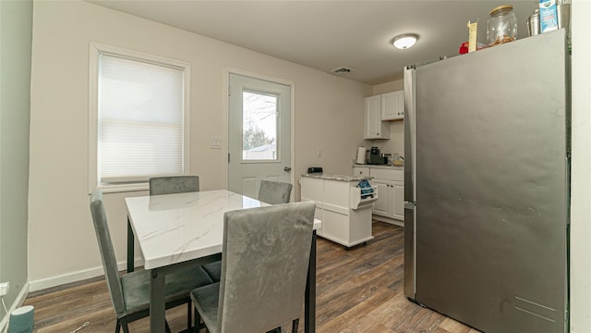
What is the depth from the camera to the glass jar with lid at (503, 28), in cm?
152.1
